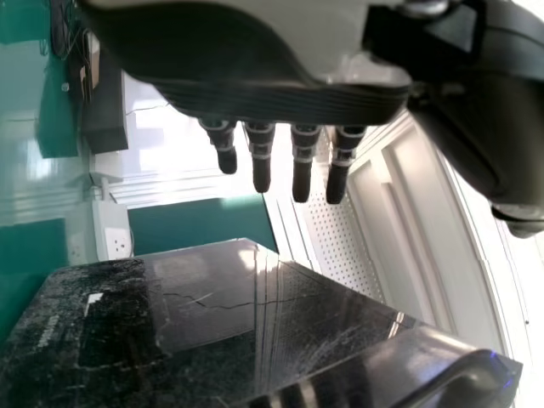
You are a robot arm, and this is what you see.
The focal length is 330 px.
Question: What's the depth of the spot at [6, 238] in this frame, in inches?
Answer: That's 9.4 inches.

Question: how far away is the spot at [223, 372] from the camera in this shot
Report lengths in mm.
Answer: 165 millimeters.

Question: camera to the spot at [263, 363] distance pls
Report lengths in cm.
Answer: Estimated at 17.2 centimeters.

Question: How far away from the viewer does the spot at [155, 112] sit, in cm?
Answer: Approximately 113.5 centimeters.

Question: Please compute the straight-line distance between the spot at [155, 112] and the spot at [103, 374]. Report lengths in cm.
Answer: Straight line: 111.4 centimeters.

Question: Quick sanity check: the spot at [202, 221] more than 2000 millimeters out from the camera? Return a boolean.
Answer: False

